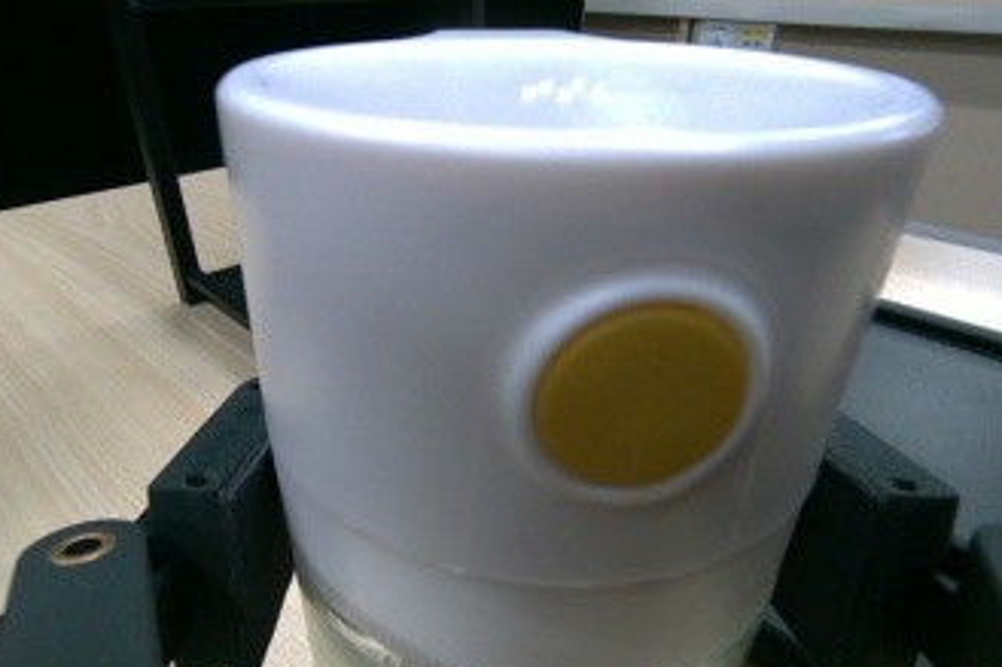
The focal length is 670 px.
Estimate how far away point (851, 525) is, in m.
0.071
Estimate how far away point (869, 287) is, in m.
0.054
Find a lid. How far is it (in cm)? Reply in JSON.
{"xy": [571, 351], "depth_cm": 4.5}
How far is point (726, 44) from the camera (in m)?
1.343
